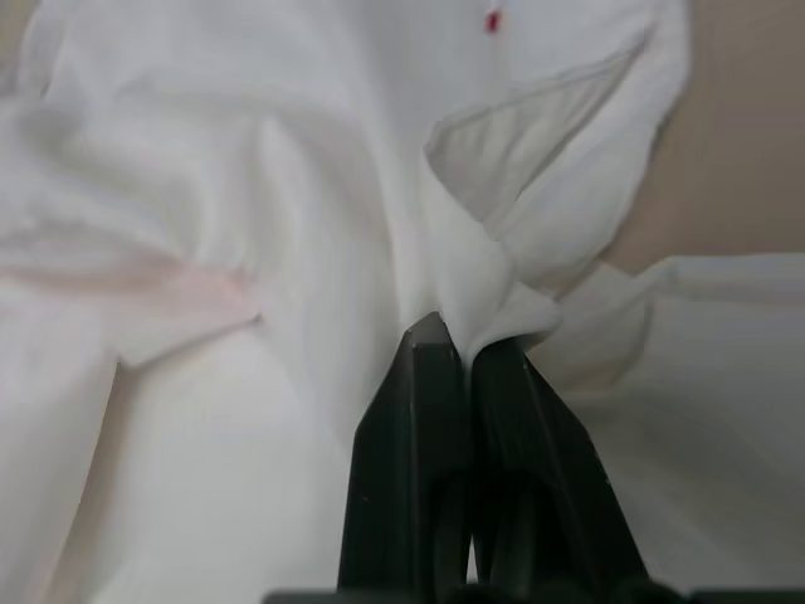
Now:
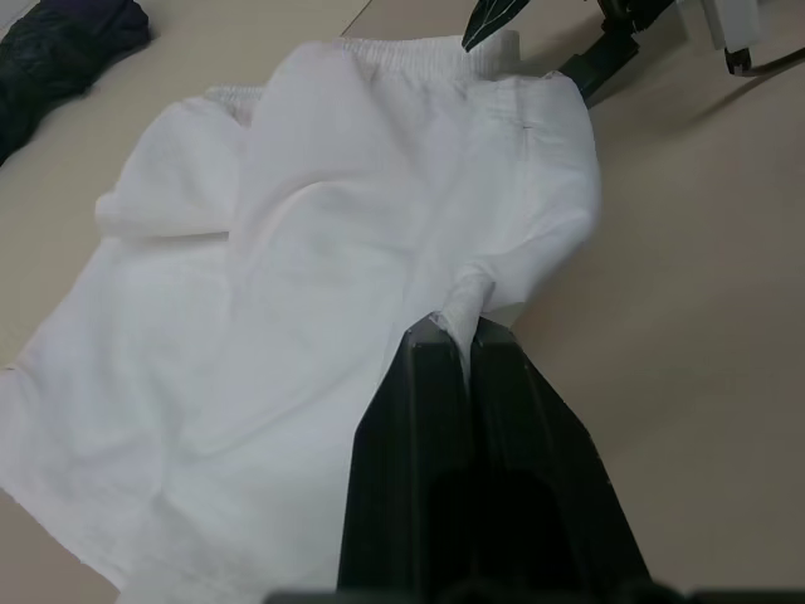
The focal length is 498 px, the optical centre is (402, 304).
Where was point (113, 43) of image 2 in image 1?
out of view
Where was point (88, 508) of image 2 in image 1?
out of view
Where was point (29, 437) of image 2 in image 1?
out of view
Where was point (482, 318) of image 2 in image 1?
on the gripper
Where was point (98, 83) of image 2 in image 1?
out of view
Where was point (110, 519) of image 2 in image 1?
out of view
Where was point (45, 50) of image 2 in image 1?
out of view
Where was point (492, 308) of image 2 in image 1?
moved
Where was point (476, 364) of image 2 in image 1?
on the gripper
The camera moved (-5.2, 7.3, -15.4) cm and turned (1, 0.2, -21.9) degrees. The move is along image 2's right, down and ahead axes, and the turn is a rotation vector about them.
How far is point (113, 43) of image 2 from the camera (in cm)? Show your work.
In image 1: out of view, so can't triangulate
Depth ≈ 44.9 cm
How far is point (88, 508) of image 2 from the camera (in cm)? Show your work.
In image 1: out of view, so can't triangulate
Depth ≈ 19.5 cm
